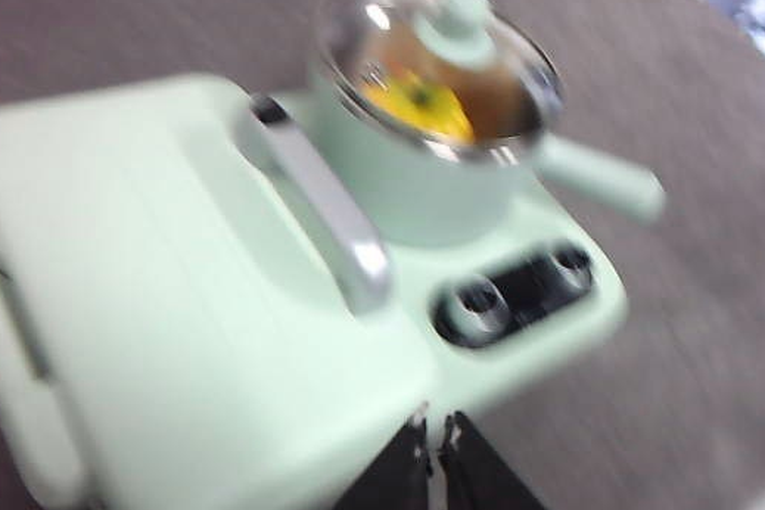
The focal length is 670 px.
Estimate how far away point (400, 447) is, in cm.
10.6
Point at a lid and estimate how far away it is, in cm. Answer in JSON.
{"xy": [420, 59], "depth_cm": 42.5}
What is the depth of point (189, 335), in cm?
31.9
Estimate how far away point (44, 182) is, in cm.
34.9
